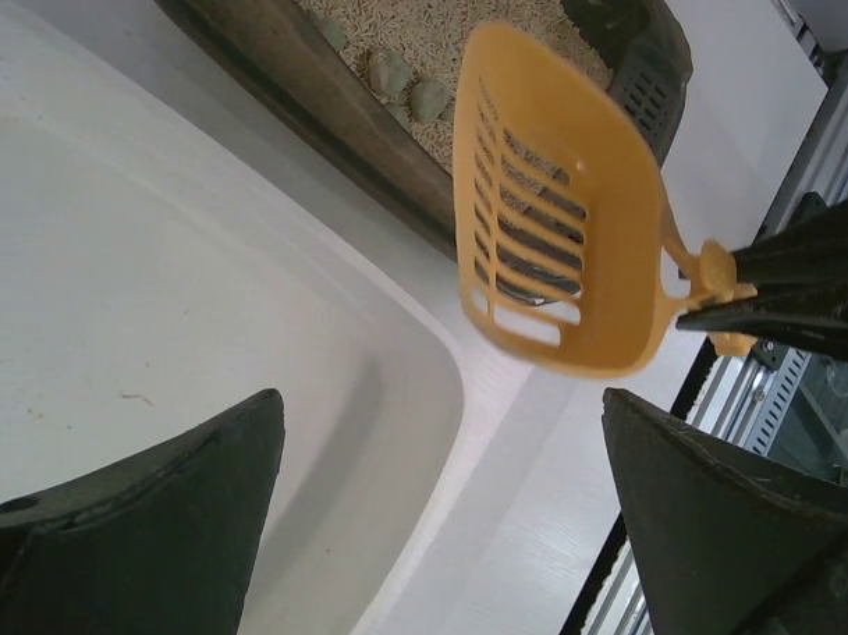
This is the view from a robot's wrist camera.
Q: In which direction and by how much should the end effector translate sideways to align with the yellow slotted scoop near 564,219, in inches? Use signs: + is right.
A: 1.9
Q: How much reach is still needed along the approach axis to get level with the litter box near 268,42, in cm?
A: 20.9
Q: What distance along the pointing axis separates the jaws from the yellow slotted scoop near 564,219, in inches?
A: 3.7
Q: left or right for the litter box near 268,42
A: left
